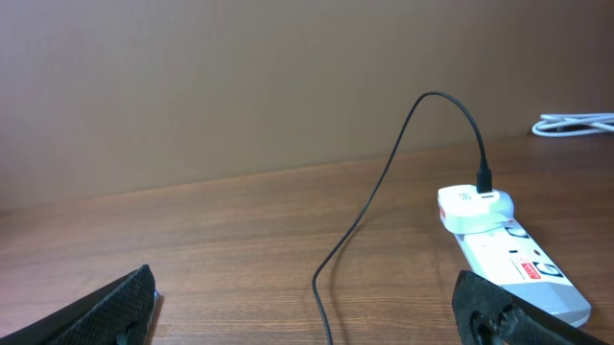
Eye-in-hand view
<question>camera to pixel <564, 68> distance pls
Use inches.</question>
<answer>20.2 inches</answer>
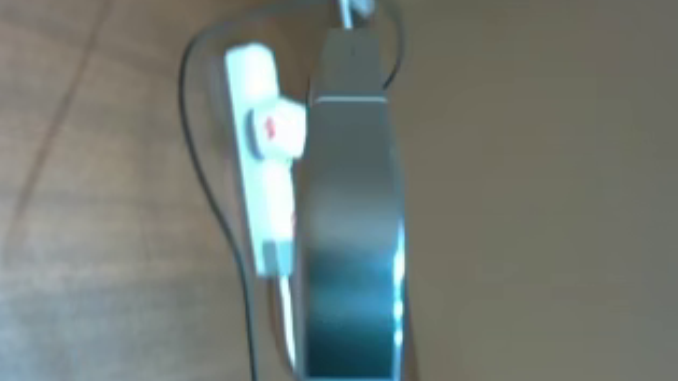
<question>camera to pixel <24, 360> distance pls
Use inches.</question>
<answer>14.4 inches</answer>
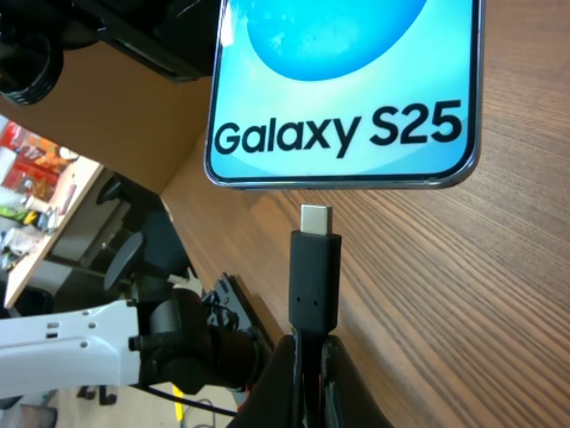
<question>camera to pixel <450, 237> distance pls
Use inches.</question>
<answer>14.2 inches</answer>
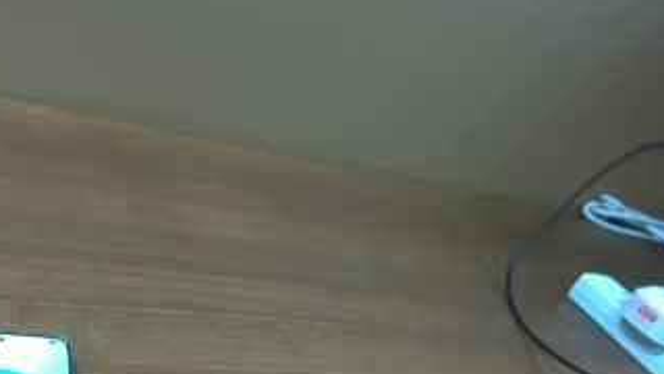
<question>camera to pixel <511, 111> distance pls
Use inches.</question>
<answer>31.7 inches</answer>
